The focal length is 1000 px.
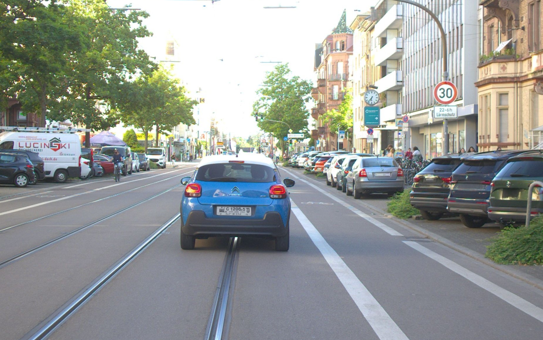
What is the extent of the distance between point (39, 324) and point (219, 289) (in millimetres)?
2700

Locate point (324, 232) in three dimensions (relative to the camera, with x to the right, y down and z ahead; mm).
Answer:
(1072, 1239, 20247)

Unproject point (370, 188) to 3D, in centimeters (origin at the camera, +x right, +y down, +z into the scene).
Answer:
(337, 64, 3422)

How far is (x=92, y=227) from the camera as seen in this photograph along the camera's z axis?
66.2ft

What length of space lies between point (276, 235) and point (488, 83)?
35956mm

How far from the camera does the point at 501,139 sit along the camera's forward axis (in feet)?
154

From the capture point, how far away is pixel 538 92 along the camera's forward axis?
44724mm

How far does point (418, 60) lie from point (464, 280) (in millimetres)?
67430

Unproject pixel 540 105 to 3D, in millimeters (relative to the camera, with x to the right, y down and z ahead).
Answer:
(11938, -2824, 44553)

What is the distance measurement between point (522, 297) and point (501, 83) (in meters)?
36.6

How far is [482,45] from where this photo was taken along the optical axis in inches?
2310

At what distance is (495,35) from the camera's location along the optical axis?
53.2 m

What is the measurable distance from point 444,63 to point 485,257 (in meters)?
54.4

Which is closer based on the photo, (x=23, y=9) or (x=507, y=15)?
(x=23, y=9)

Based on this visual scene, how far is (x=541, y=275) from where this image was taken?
1346 centimetres

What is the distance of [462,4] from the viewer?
62554 mm

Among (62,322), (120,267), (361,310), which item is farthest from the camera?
(120,267)

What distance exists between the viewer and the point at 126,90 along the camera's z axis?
206 feet

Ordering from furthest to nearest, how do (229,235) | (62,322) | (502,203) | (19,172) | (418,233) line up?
(19,172) > (418,233) > (502,203) > (229,235) > (62,322)

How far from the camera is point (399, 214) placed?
86.1ft

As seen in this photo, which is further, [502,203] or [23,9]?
[23,9]

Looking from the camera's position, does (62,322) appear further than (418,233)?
No

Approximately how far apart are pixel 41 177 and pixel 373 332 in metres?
35.9
